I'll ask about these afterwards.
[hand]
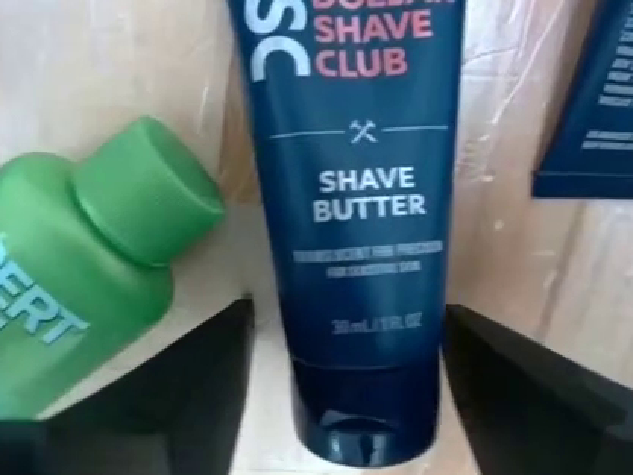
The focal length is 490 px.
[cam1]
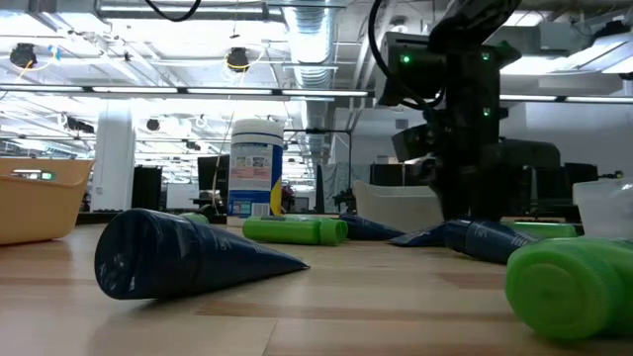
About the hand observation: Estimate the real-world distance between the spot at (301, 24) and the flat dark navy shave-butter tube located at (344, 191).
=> 2.8 cm
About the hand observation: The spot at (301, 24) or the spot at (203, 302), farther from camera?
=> the spot at (203, 302)
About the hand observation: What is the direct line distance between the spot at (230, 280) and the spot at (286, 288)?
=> 2.4 cm
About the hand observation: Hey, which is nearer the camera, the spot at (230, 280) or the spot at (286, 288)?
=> the spot at (286, 288)
